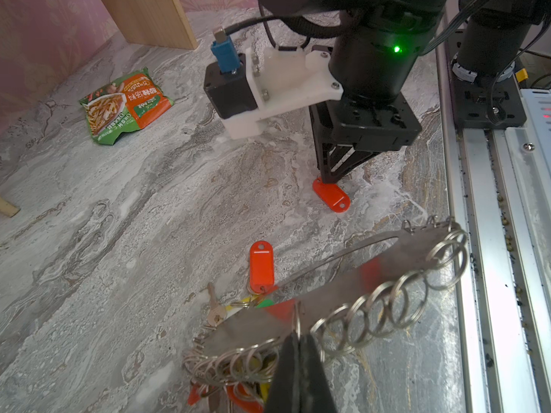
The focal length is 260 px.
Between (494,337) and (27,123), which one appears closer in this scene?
(494,337)

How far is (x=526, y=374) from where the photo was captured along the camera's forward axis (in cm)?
16.2

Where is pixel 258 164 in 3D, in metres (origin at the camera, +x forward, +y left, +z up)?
(0.320, 0.019, 0.049)

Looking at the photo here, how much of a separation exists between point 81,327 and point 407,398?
0.28 meters

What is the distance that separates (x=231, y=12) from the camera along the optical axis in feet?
1.91

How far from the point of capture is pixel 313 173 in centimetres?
29.3

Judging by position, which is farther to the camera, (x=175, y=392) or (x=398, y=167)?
(x=398, y=167)

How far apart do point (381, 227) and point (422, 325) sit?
0.277 feet

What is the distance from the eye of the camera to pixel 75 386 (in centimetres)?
23.2

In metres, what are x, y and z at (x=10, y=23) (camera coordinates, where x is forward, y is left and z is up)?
(0.511, 0.479, 0.314)

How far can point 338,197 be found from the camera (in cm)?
26.3

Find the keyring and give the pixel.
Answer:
(336, 289)

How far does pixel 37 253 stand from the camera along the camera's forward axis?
1.053ft

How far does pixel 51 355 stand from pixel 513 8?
527mm

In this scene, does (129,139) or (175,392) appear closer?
(175,392)

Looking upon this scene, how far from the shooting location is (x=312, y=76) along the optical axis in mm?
188

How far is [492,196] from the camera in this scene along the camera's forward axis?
23.0 cm
